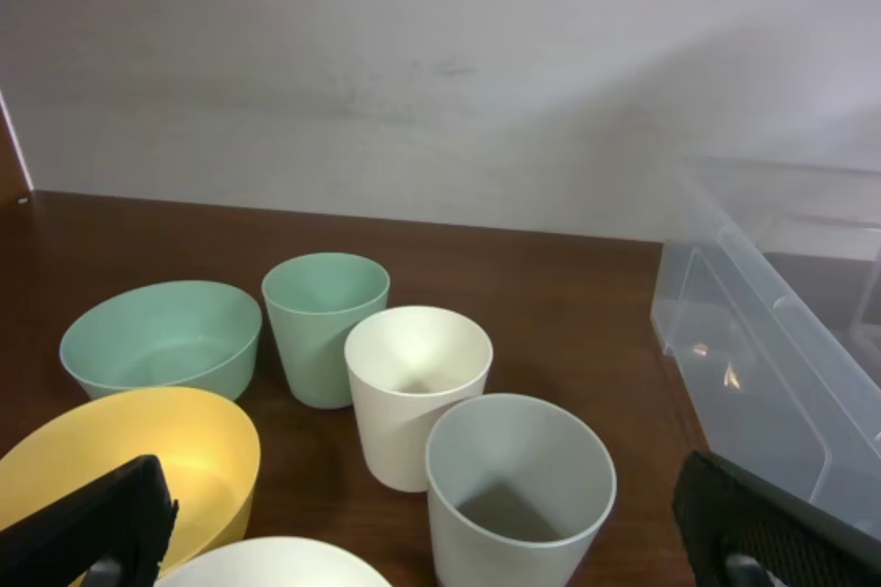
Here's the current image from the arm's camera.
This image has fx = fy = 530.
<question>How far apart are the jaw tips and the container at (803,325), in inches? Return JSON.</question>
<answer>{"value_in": 7.4}</answer>
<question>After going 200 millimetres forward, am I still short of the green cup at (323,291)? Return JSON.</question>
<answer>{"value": true}</answer>
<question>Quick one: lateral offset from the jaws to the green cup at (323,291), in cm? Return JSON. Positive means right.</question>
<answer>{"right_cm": -7.4}</answer>
